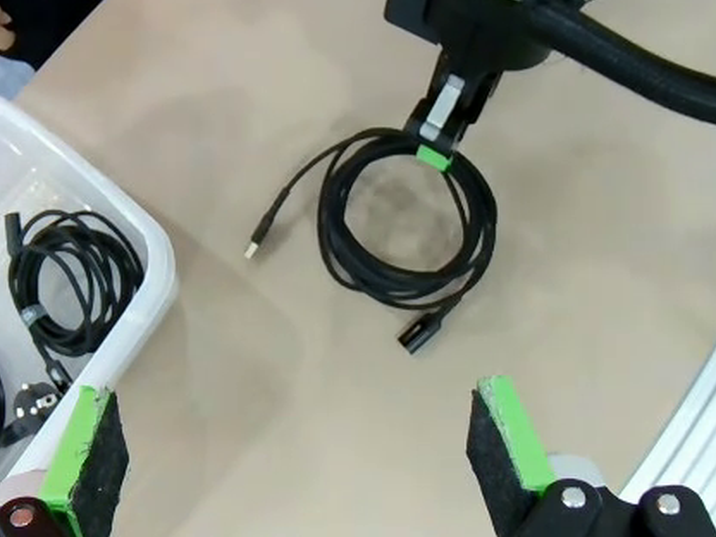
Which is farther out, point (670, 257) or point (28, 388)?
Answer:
point (670, 257)
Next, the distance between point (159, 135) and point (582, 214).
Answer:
about 345 millimetres
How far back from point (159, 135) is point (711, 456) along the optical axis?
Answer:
about 110 millimetres
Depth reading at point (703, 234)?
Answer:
about 472 millimetres
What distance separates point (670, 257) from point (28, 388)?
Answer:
about 502 millimetres
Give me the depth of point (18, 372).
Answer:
about 438 millimetres
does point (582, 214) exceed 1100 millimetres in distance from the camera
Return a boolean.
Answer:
false
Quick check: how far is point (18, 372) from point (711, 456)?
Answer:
about 683 millimetres
